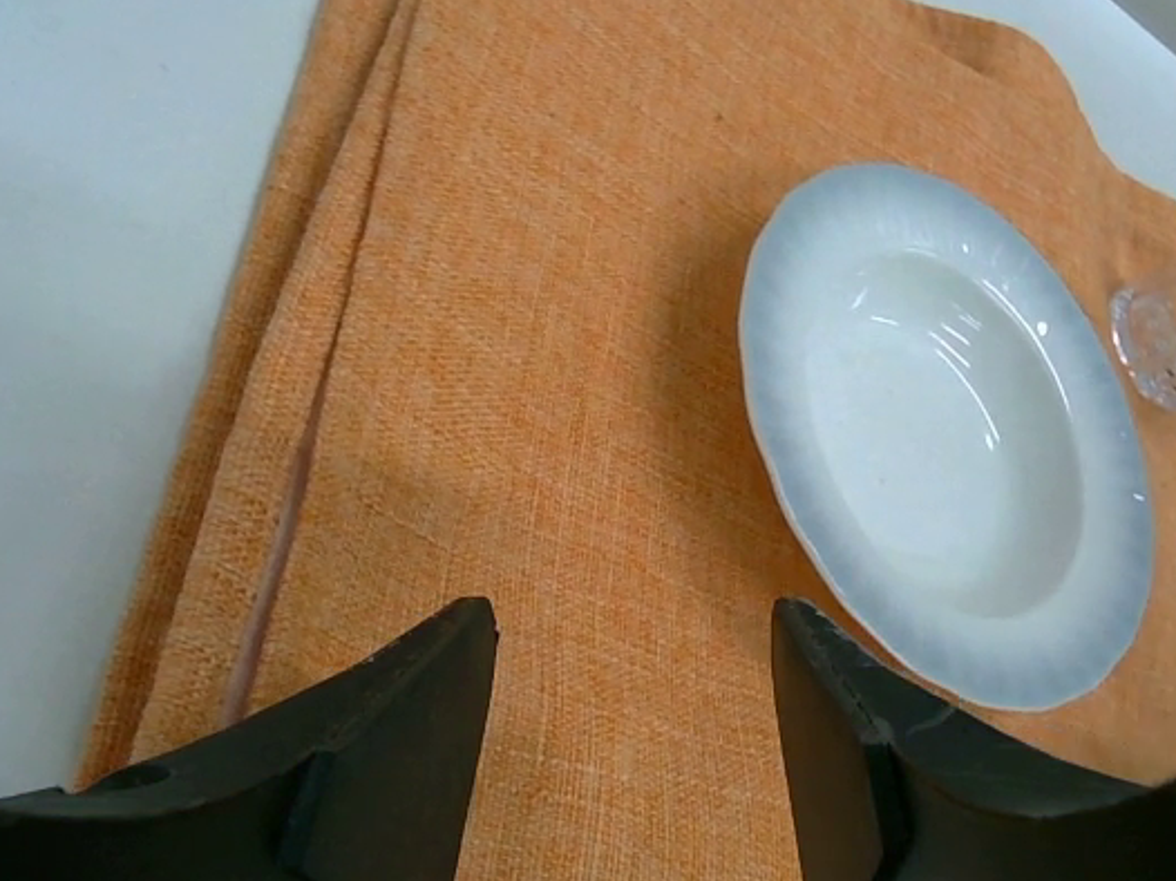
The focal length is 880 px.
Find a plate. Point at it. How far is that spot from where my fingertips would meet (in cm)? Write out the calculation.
Where the fingertips would meet: at (644, 617), depth ≈ 14.9 cm
Plate: at (937, 408), depth ≈ 31.2 cm
Ahead = object depth − fingertip depth = 31.2 − 14.9 = 16.3 cm
Right of the fingertips ≈ 9.8 cm
Down from the fingertips ≈ -5.7 cm
Distance = √(ahead² + right² + down²) = √(16.3² + 9.8² + (-5.7)²) = 19.9 cm
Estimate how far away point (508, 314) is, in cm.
23.3
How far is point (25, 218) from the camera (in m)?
0.19
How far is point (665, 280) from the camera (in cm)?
26.8
